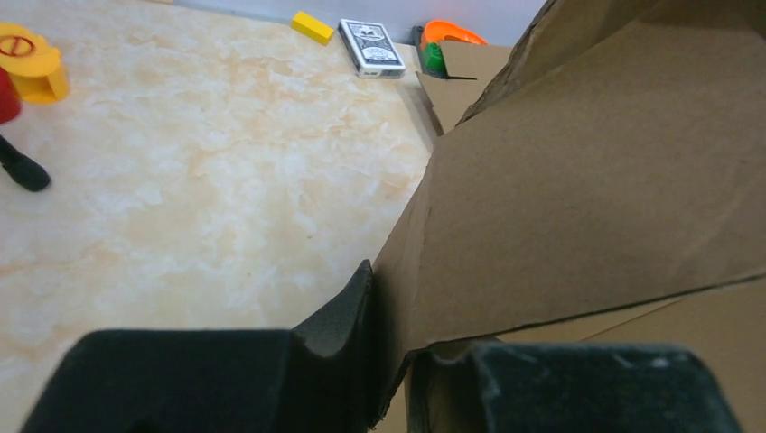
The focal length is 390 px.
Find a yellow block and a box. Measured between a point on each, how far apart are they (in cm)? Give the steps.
Yellow block: pixel (30, 59), depth ≈ 30.7 cm
Box: pixel (578, 234), depth ≈ 7.5 cm
Offset across the image ≈ 34.6 cm
Depth offset = 30.7 − 7.5 = 23.2 cm
Total distance = √(offset across the image² + depth offset²) = √(34.6² + 23.2²) = 41.7 cm
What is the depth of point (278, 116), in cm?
41.8
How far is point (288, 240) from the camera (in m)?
0.351
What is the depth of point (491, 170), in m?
0.093
